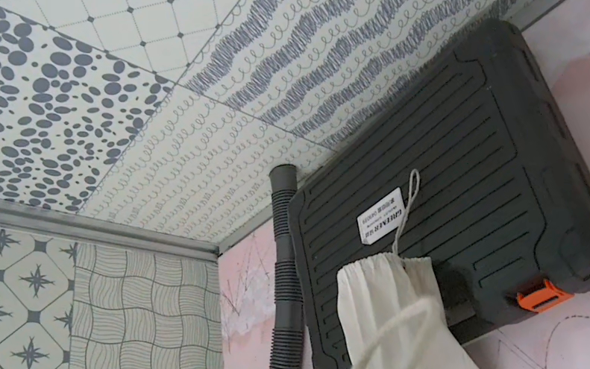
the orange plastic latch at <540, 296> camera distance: 422 millimeters.
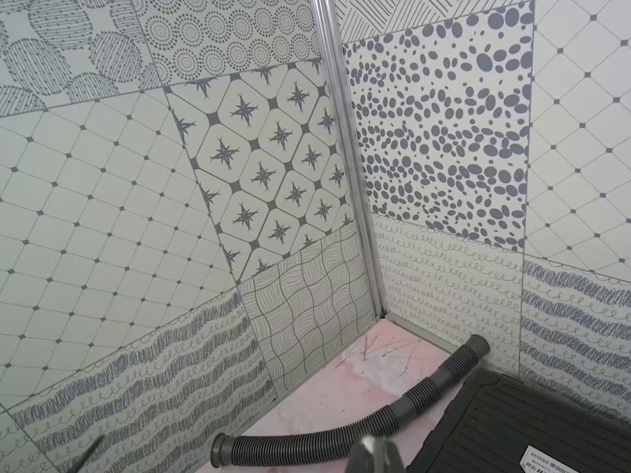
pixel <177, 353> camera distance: 685 millimeters.
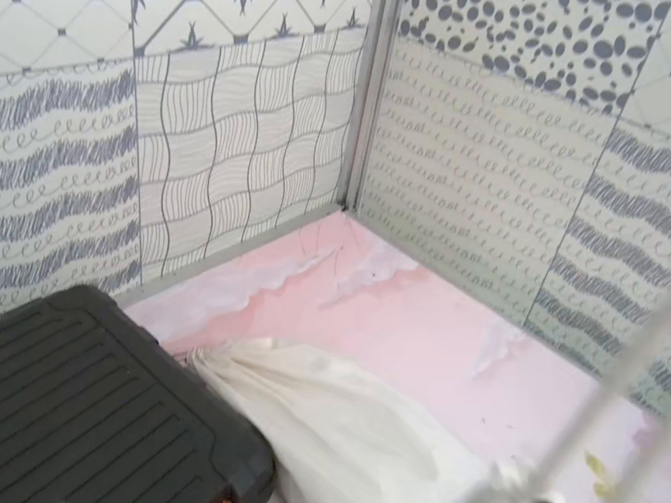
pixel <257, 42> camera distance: 613 millimeters.
